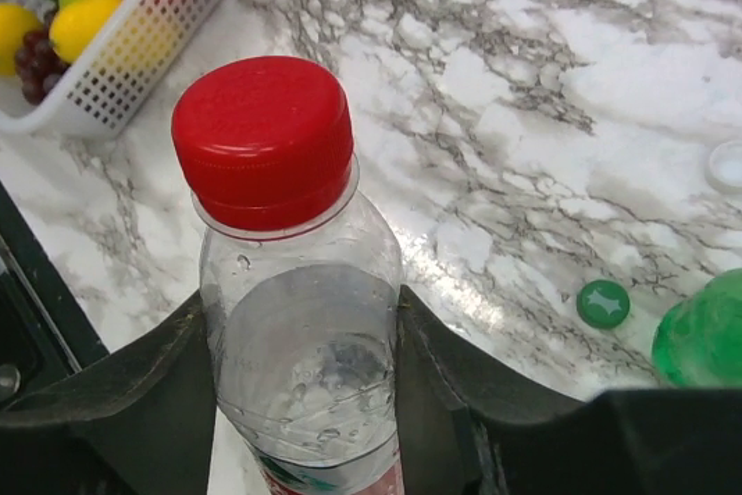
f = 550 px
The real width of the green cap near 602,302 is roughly 2.9cm.
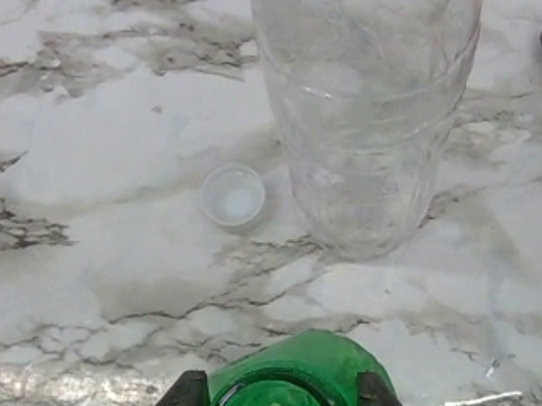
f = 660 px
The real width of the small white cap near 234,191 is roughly 3.2cm.
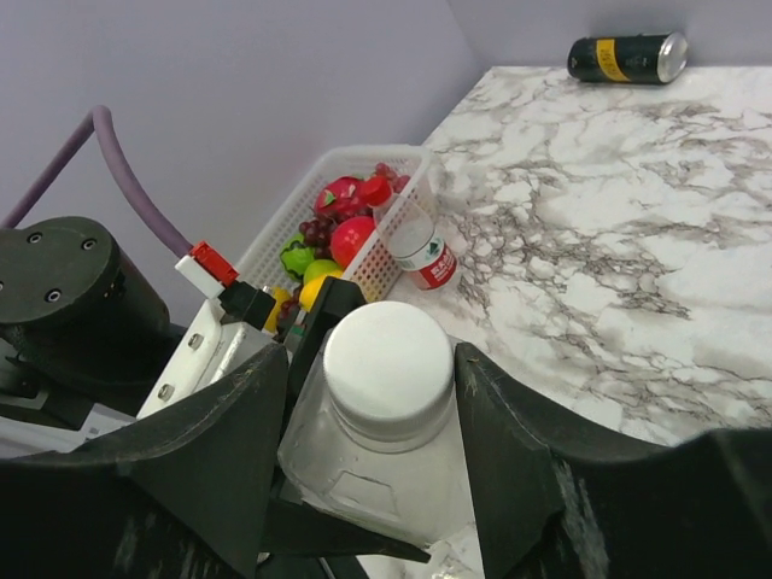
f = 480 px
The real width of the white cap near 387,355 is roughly 3.6cm.
